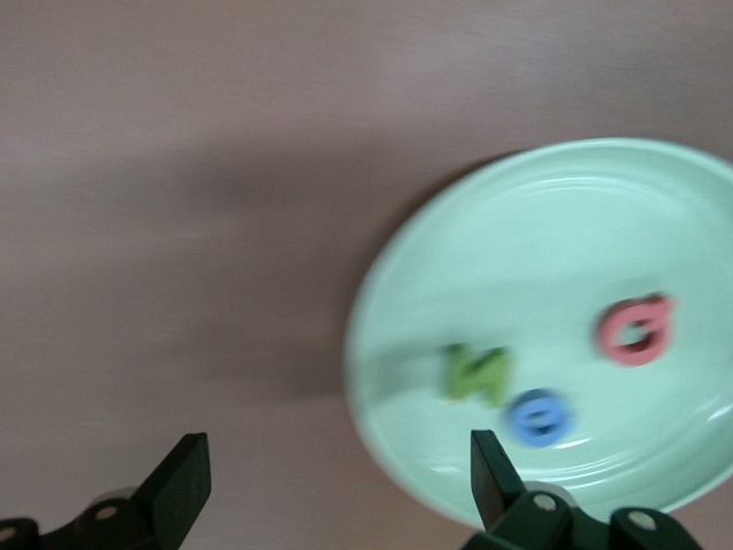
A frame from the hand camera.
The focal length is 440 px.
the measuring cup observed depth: Not in the image
green letter (x, y): [479, 374]
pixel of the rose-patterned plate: No rose-patterned plate in view
